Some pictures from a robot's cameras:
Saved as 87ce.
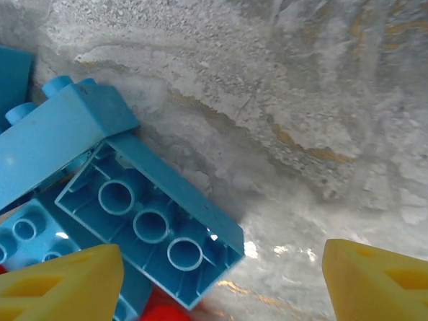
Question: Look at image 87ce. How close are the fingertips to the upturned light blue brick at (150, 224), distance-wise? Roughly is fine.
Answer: roughly 30 mm

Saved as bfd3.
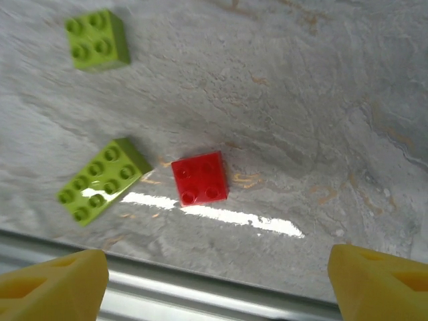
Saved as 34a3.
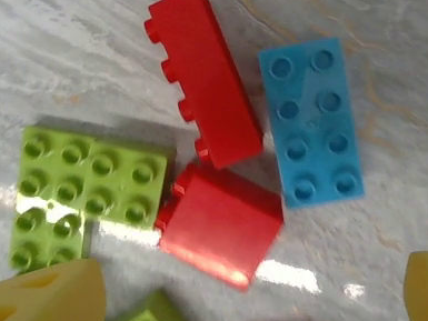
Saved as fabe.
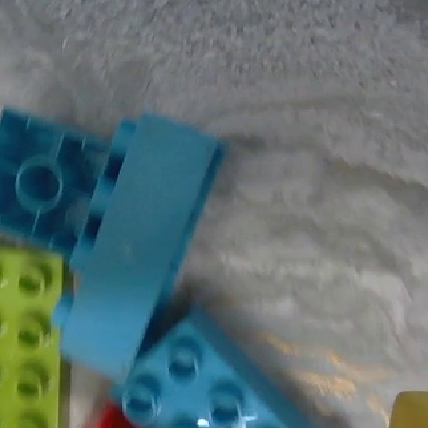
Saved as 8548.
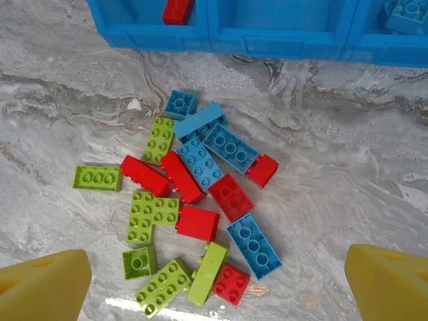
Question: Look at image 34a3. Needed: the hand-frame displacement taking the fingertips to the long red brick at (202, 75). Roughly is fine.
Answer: 17 mm left, 18 mm up, 77 mm forward

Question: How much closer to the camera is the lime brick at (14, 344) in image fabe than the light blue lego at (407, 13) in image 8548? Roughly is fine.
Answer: 135 mm

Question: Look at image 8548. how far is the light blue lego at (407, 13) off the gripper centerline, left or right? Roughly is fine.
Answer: 217 mm right

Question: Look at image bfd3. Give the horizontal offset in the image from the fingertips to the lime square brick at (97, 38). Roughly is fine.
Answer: 75 mm left

